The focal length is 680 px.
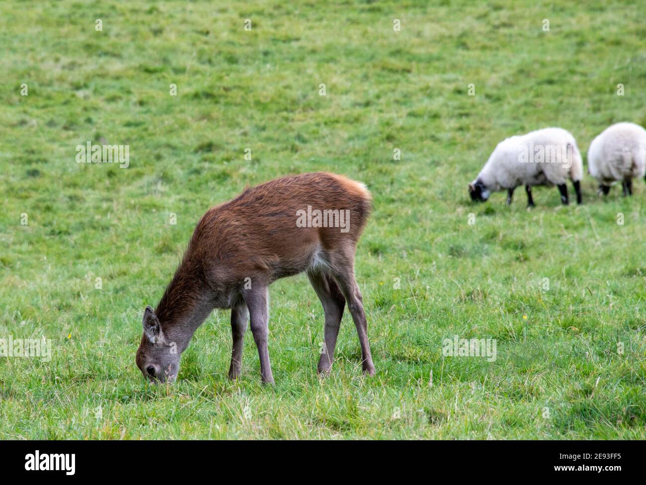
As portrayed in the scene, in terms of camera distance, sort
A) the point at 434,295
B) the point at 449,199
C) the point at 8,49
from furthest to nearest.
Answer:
the point at 8,49 > the point at 449,199 > the point at 434,295

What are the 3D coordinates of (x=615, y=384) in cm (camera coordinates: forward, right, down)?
(477, 204, 99)

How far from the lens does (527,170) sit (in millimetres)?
13188

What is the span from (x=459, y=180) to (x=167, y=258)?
6384 mm

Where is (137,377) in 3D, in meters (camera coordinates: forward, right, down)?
(5.71, -1.54, 1.13)

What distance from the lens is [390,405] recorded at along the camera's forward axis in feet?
14.8

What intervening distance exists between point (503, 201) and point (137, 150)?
25.0 ft

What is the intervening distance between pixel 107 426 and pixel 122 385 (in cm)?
129

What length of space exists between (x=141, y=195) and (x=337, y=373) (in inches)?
325

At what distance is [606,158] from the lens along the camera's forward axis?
13102mm

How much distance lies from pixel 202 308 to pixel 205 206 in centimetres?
654

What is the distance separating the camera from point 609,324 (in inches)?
241

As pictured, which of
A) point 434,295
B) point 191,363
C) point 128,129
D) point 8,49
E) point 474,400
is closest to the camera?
point 474,400

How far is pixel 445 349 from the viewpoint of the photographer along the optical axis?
586 centimetres

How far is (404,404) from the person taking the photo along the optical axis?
448cm

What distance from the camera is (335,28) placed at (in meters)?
21.4

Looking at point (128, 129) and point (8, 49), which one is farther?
point (8, 49)

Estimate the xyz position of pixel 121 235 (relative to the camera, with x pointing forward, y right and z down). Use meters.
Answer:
(10.95, -3.23, -0.11)

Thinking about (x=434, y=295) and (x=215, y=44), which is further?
(x=215, y=44)

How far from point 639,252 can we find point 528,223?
2434 millimetres

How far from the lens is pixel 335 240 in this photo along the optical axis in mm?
5789

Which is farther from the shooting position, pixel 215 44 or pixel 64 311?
pixel 215 44

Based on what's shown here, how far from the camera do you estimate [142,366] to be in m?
5.52
